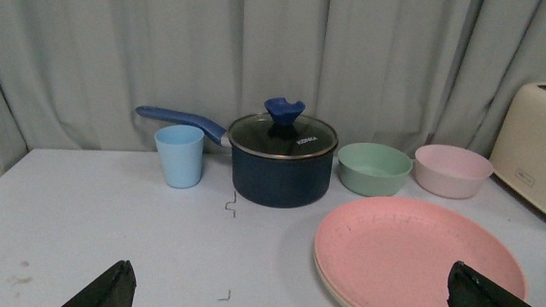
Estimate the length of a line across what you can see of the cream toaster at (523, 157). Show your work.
Physical size ≈ 17.7 cm
Endpoints: (523, 86), (523, 197)
Size in the image = 197 - 86 = 111 px
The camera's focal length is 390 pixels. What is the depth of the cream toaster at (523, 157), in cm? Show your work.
Distance = focal length · physical size / size in the image = 390 · 17.7 / 111 = 62.2 cm
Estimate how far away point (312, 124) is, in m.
0.613
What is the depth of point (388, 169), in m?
0.660
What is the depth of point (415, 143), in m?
0.698
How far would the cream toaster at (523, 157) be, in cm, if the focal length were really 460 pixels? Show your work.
Distance = focal length · physical size / size in the image = 460 · 17.7 / 111 = 73.4 cm
